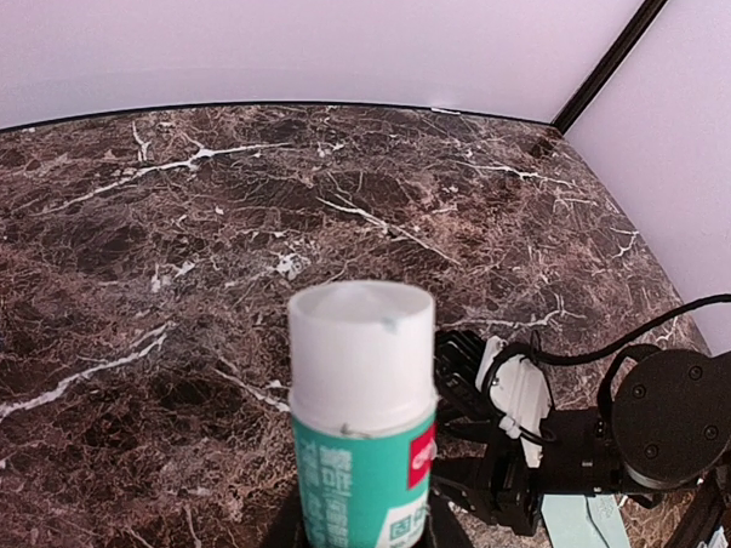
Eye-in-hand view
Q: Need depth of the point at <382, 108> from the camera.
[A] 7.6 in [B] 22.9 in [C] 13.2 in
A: B
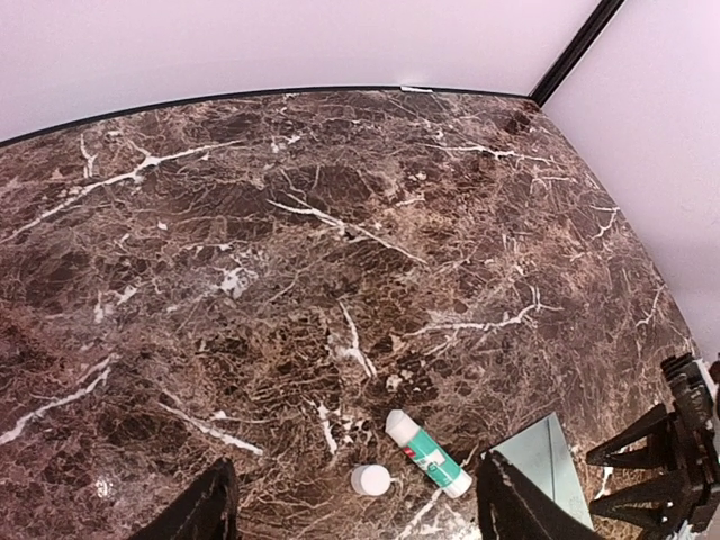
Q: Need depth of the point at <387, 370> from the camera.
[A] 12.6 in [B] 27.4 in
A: A
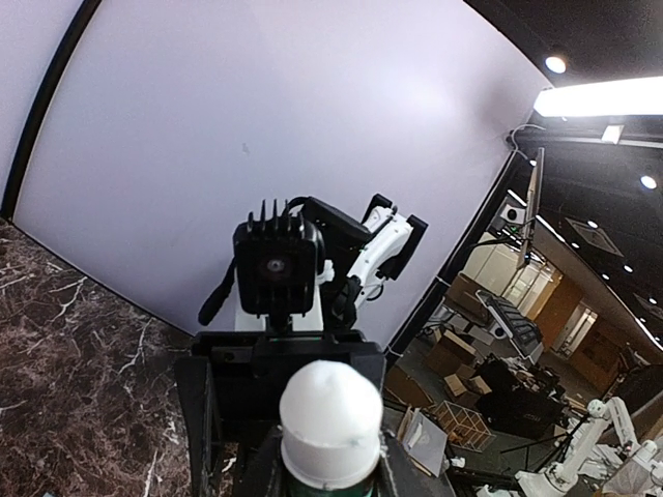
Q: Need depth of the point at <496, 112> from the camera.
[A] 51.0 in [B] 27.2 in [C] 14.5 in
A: B
